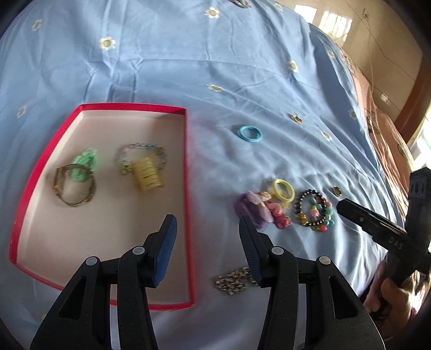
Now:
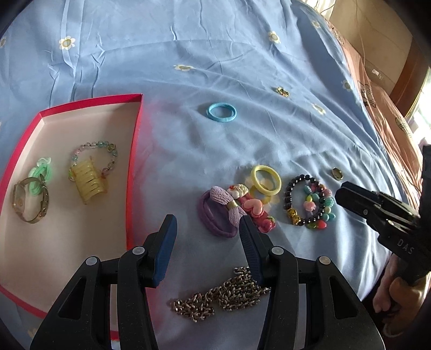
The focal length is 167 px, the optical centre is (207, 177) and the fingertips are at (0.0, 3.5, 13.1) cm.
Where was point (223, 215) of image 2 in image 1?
[253, 212]
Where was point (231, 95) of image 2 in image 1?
[257, 120]
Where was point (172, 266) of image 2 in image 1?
[215, 248]
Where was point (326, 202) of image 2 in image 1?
[327, 212]
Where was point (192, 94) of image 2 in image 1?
[226, 115]
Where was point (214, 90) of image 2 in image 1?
[244, 114]
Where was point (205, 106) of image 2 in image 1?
[237, 127]
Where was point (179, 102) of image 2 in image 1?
[216, 120]
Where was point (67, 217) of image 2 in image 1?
[119, 204]
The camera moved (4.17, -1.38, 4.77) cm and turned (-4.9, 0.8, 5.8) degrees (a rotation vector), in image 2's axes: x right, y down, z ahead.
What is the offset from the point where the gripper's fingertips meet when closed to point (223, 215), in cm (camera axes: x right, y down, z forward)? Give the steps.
Match in image 1: (253, 212)
Lens distortion: too large to triangulate
Estimated depth ≈ 14.0 cm
Right of the camera = (x − centre x) × depth / focal length = (223 − 207) × 14.0 / 167 = 1.3 cm
Down from the camera = (y − centre y) × depth / focal length = (215 − 177) × 14.0 / 167 = 3.2 cm
Offset = (right, down, depth) − fingertips = (1.3, 3.2, 14.0) − (0.0, 3.5, 13.1) = (1.3, -0.3, 0.9) cm
Is that point where the fingertips would close? maybe
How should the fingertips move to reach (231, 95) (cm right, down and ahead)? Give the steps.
Match in image 1: (257, 120)
Lens distortion: too large to triangulate
Estimated depth ≈ 24.7 cm
Right of the camera ≈ 3.8 cm
Down from the camera ≈ -13.3 cm
Offset = (right, down, depth) − fingertips = (3.8, -13.3, 24.7) − (0.0, 3.5, 13.1) = (3.8, -16.8, 11.6) cm
Is that point where the fingertips would close? no
